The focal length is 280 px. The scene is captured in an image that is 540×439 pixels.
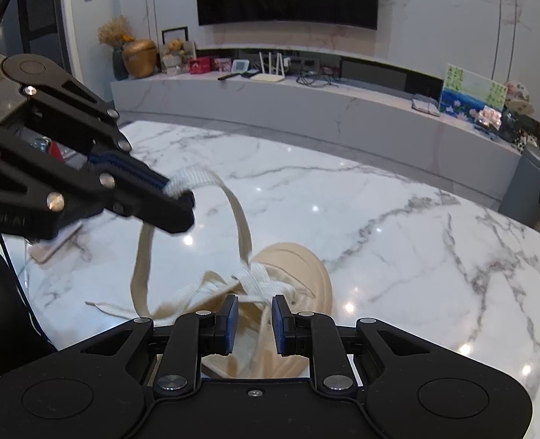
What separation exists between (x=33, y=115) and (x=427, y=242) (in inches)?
18.40

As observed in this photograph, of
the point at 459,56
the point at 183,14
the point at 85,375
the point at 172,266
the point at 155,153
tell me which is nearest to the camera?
the point at 85,375

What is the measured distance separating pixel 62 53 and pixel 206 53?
1487 millimetres

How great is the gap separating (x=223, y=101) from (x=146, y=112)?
863mm

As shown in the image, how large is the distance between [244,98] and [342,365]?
1.789 metres

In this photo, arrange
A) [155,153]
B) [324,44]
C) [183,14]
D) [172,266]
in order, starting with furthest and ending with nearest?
[183,14], [324,44], [155,153], [172,266]

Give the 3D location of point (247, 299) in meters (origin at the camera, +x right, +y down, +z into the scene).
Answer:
(-0.017, 0.061, 0.209)

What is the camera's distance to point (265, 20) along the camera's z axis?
1.420 meters

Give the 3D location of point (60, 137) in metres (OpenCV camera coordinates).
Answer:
(-0.103, -0.043, 0.108)

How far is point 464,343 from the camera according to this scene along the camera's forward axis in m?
0.253

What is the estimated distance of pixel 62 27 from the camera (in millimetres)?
1604

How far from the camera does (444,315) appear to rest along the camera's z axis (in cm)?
28.6

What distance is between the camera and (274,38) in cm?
155.7

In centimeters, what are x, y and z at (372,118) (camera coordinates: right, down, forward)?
(54.6, -53.6, 136.3)

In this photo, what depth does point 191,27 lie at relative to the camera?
5.678ft

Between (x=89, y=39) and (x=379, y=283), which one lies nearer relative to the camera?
(x=379, y=283)

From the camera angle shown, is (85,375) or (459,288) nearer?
(85,375)

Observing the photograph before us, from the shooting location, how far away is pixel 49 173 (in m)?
0.078

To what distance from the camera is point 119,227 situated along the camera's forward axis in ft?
1.345

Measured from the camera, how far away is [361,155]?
4.848 ft

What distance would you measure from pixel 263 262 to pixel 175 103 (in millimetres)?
2027

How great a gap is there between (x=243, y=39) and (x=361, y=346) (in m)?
2.029

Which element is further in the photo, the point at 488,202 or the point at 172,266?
the point at 488,202
